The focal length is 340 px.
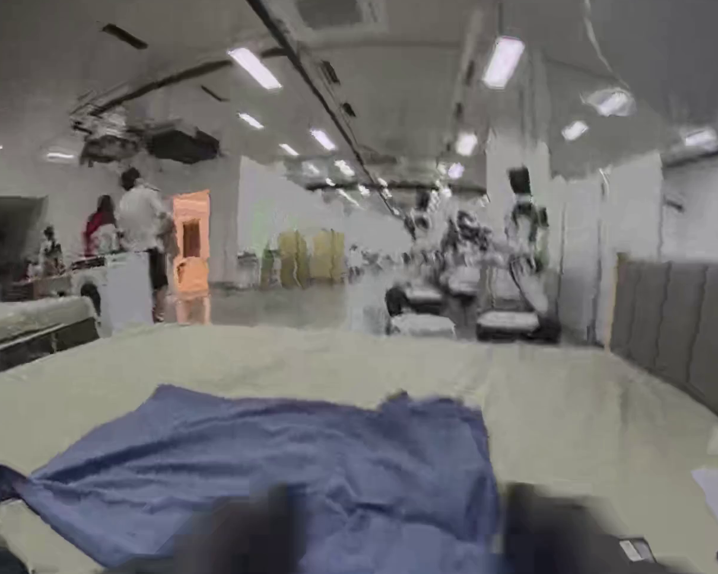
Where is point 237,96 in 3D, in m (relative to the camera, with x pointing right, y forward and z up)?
(-3.232, 7.743, 5.031)

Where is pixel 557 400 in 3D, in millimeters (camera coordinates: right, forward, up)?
(419, 597, -230)

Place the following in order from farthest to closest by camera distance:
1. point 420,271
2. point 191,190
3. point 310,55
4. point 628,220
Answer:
point 191,190
point 310,55
point 420,271
point 628,220

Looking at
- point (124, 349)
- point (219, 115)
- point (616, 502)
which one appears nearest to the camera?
point (616, 502)

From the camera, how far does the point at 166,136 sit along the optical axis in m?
5.768

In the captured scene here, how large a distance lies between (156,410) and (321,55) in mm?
7749

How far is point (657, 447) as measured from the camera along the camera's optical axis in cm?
36.0

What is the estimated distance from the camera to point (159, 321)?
3127 millimetres

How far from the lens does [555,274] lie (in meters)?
3.965

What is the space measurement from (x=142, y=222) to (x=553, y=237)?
477.5cm

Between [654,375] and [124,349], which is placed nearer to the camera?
[654,375]

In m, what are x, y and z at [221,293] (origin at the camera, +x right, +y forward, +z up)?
(-2.920, 6.856, -0.057)

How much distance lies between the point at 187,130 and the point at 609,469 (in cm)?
770.6

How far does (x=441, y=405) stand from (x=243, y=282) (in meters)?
7.352

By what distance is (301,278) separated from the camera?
842.5 centimetres

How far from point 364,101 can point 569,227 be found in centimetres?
659.4

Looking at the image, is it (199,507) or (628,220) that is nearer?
(199,507)

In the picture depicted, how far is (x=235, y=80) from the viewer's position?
7.004 m

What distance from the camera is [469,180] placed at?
815.2cm

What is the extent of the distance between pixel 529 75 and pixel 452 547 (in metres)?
7.336

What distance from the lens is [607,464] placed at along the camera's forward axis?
0.353m

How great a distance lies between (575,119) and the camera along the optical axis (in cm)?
675.4
